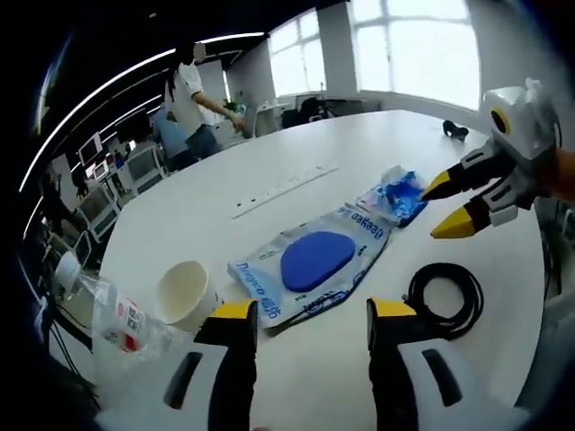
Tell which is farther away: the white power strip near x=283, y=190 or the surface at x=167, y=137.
The surface at x=167, y=137 is farther.
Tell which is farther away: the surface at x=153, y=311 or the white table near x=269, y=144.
The white table near x=269, y=144 is farther.
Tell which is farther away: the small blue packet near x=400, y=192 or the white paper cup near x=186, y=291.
The small blue packet is farther.
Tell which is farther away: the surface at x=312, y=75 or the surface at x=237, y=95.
The surface at x=237, y=95 is farther.
